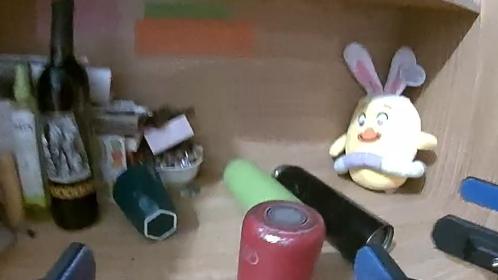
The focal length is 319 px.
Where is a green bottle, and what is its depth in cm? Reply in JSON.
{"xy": [258, 184], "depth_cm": 42.9}
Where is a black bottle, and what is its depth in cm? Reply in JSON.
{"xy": [335, 210], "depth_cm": 37.6}
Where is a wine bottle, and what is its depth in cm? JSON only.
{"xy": [68, 142], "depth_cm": 34.2}
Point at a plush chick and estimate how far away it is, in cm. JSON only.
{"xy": [382, 147], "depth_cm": 49.6}
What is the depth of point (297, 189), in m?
0.435
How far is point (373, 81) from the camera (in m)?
0.557
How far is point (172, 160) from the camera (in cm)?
48.7
